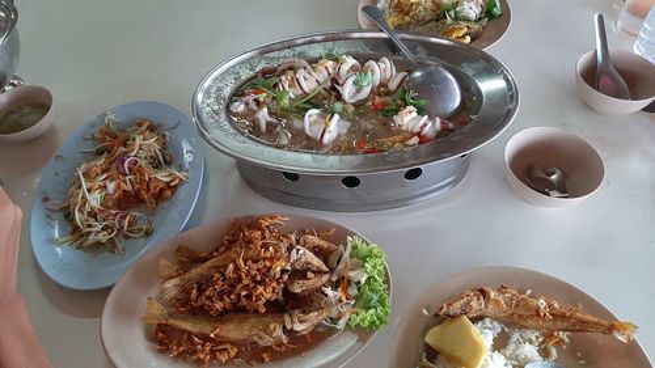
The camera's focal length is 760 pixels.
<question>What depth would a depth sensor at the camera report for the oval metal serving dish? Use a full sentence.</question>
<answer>The camera is separated from the oval metal serving dish by 29.8 in.</answer>
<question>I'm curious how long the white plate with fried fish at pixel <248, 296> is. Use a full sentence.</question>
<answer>Tip to tip, the white plate with fried fish at pixel <248, 296> measures about 10.4 in.</answer>
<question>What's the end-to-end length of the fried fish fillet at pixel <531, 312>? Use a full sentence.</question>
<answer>In the real world, the longest dimension of the fried fish fillet at pixel <531, 312> is about 6.6 in.</answer>
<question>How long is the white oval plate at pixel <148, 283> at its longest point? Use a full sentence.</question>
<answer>The physical length of the white oval plate at pixel <148, 283> comes to roughly 10.3 in.</answer>
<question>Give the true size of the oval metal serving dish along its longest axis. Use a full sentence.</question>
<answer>The estimated length of the oval metal serving dish is 12.9 in.</answer>
